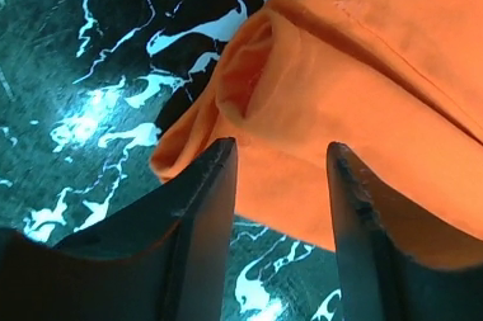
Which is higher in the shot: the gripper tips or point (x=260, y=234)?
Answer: The gripper tips.
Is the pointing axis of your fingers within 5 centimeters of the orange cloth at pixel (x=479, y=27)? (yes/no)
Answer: No.
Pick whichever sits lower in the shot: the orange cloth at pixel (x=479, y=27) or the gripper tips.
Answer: The gripper tips.
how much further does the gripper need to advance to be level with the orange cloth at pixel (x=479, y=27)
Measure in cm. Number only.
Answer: 5.9
